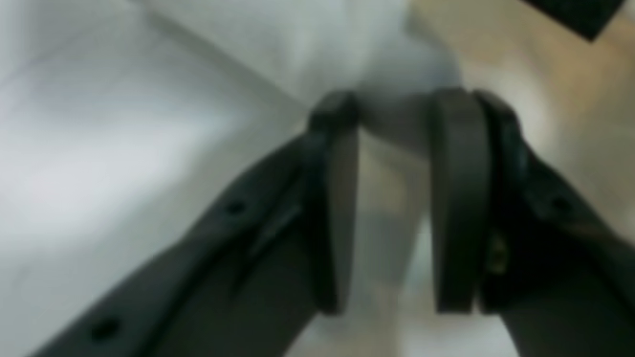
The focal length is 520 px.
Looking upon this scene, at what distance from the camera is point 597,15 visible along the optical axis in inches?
4.06

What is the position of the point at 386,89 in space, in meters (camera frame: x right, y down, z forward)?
(0.016, -0.021, 0.119)

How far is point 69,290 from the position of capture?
136 millimetres

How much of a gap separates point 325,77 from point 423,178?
3.4cm

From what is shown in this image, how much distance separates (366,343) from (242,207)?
61 mm

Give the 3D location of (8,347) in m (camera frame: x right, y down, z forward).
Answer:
(-0.070, 0.039, 0.136)

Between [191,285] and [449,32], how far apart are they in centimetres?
8.2

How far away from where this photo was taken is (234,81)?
13.4cm

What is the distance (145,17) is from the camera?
0.458 ft

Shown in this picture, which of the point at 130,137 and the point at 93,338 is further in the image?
the point at 130,137

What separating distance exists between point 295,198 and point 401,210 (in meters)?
0.04

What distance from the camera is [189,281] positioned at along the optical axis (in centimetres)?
7.2

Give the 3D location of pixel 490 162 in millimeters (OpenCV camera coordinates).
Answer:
(30, -3, 87)

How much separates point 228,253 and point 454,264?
38 millimetres

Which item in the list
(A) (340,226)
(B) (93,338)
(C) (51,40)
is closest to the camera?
(B) (93,338)

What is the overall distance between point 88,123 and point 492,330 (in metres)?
0.11

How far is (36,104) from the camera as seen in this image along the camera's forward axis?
0.14 metres

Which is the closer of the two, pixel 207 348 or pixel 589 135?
pixel 207 348

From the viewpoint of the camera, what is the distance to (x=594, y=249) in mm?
68

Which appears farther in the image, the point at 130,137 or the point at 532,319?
the point at 130,137

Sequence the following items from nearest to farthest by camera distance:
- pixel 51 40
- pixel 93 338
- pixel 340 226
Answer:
pixel 93 338 < pixel 340 226 < pixel 51 40

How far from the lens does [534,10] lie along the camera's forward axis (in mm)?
116

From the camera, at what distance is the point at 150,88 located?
0.14m
